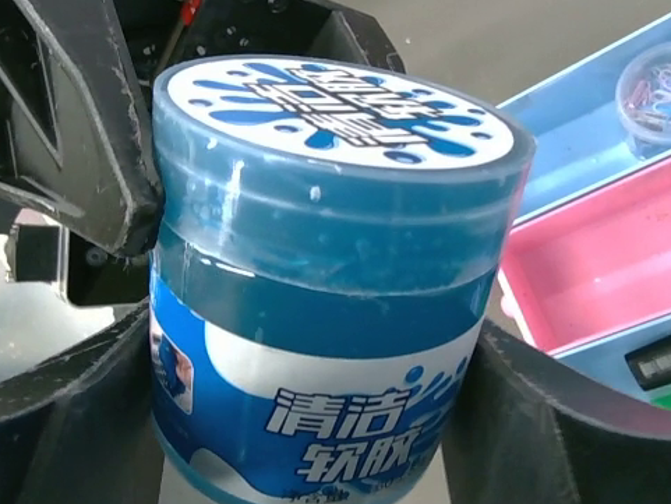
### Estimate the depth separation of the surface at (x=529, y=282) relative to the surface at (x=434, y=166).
The surface at (x=529, y=282) is farther by 30.9 centimetres.

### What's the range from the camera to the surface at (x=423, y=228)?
Somewhere near 7.2 centimetres.

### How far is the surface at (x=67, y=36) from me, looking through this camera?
Maybe 9.0 centimetres.

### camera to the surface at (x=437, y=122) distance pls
It's 8.9 centimetres away.

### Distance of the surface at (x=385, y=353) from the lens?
It's about 8.1 centimetres away.

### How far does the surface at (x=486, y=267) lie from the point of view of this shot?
It's about 8.5 centimetres away.

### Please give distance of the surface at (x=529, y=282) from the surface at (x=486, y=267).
My estimate is 31.6 centimetres.

